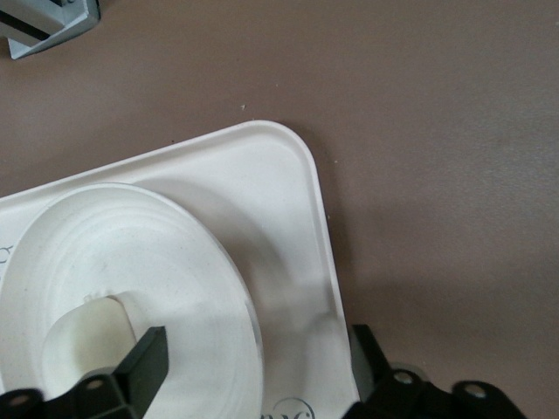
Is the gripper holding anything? The gripper doesn't seem to be holding anything, though one of its black fingers is in front of a pale, rounded object.
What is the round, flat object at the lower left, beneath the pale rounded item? A white plate
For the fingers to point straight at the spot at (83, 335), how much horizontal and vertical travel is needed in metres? 0.102 m left / 0.015 m down
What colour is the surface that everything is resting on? The surface is brown.
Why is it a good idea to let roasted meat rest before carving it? Resting lets the juices settle back into the meat, so less runs out when you cut it.
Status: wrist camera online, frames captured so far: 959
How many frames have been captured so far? 959 frames
